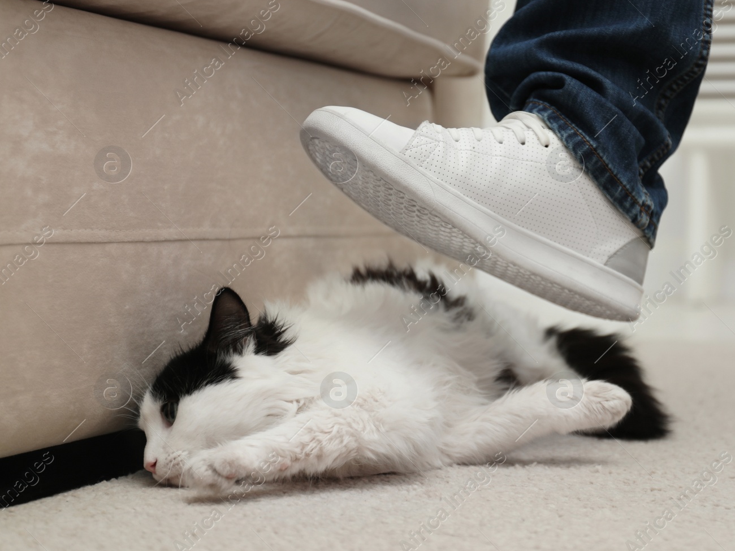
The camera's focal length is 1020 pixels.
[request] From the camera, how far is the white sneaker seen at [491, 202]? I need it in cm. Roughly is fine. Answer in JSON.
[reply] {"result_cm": 77}
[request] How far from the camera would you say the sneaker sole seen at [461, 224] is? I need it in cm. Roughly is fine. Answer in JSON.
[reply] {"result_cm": 76}
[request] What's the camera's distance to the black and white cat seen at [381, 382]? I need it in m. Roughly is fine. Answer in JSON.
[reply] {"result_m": 0.74}
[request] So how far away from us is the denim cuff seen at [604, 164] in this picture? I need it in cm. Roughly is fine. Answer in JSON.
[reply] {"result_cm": 79}
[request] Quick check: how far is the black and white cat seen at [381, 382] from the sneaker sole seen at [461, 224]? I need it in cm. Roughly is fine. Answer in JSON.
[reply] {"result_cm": 13}
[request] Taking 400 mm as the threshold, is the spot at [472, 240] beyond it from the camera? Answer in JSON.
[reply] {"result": true}
